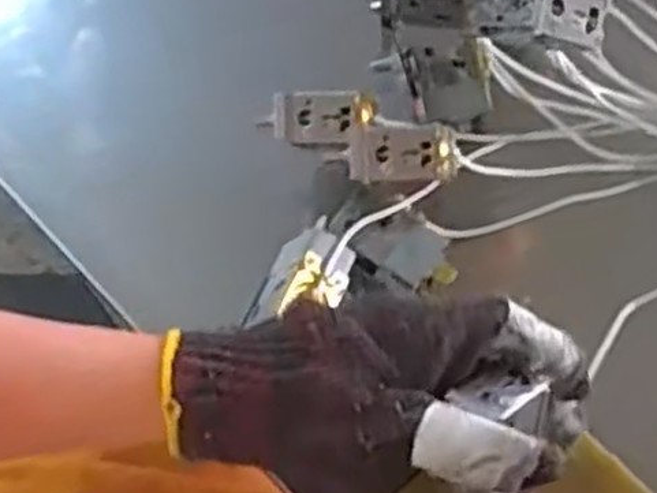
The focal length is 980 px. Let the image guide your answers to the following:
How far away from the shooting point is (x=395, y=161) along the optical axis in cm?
41.2

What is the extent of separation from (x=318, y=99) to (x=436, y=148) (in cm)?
6.0

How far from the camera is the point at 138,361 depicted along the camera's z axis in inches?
14.34

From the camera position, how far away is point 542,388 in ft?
1.193

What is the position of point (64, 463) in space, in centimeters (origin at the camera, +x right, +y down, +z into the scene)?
(-14.1, 11.8, 54.9)

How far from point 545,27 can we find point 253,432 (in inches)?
7.49

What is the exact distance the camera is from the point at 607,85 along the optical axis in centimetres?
47.7

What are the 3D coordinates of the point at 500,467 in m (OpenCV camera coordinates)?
(0.059, 0.077, 0.330)

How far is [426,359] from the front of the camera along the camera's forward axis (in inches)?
13.87

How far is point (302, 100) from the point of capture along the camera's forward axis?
0.440 m

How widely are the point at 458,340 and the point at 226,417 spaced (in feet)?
0.289

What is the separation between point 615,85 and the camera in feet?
1.565

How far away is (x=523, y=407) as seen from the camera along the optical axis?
0.359 m

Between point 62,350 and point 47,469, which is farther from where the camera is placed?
point 47,469

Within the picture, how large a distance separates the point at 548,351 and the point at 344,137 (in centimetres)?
13.5

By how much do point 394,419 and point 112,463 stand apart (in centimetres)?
26.7

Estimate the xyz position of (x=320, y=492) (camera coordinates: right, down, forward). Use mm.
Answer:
(-3, 108, 427)

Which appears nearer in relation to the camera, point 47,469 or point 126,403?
point 126,403

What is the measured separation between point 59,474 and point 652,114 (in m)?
0.367

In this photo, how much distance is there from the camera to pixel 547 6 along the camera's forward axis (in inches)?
14.83
